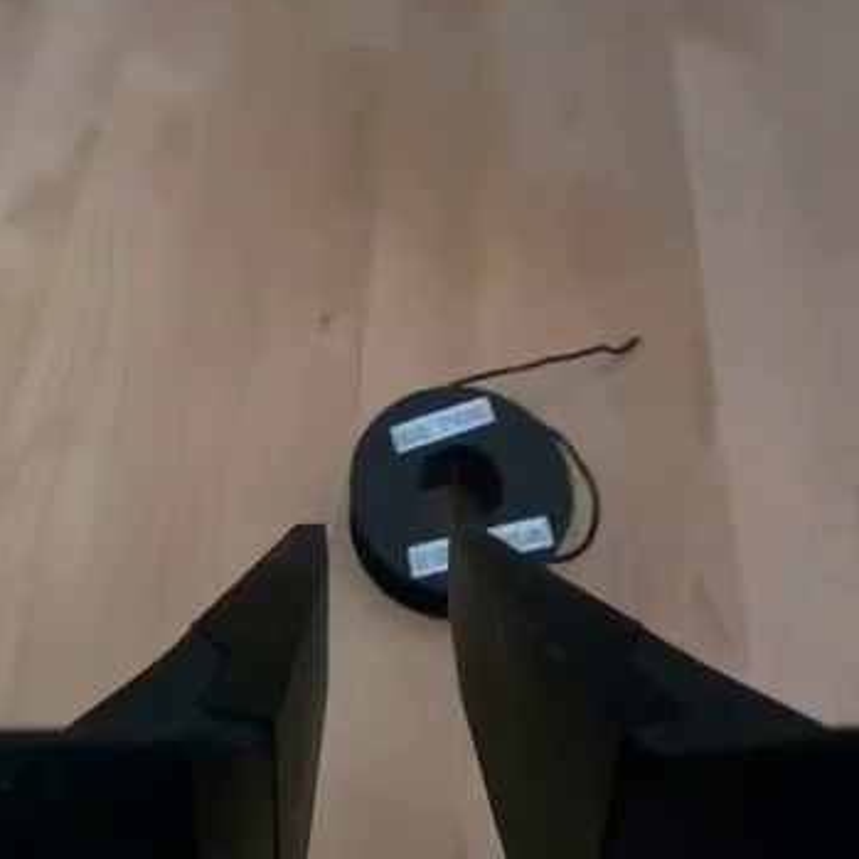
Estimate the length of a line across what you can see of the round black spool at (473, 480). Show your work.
True size ≈ 7.1 cm
Opposite edges: (354, 543), (555, 438)
Size in the image = √((555 - 354)² + (543 - 438)²) = 227 px
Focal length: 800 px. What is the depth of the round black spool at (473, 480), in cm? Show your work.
Distance = focal length × true size / size in the image = 800 × 7.1 / 227 = 25.0 cm
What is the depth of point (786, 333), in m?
0.301
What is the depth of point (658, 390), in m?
0.292
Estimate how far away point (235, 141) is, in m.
0.360
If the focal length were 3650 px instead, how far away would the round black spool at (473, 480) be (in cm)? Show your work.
Distance = focal length × true size / size in the image = 3650 × 7.1 / 227 = 114.2 cm
